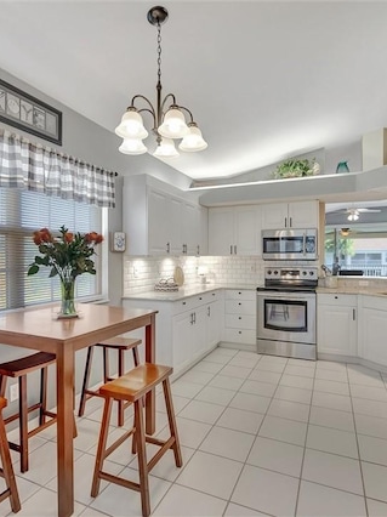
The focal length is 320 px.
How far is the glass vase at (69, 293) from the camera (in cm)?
222.5
